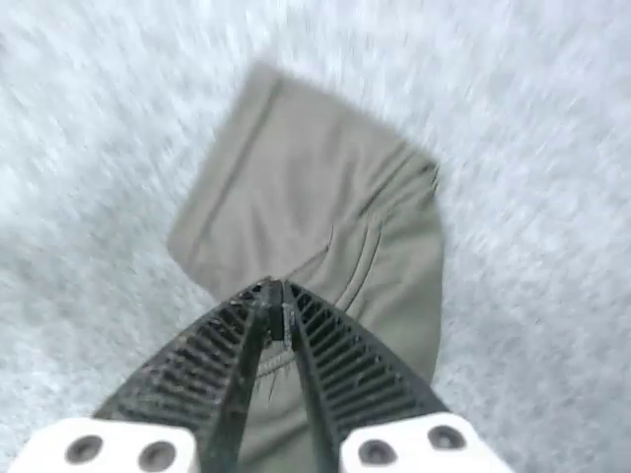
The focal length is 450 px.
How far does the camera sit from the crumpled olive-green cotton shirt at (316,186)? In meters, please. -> about 0.262 meters
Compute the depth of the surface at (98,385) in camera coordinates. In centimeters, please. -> about 26.1 centimeters
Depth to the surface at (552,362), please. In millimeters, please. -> about 239 millimeters
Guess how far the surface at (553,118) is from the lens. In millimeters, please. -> about 246 millimeters
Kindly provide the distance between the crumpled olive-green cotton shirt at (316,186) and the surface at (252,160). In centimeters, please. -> about 4.2 centimeters
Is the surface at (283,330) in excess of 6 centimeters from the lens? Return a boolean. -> true
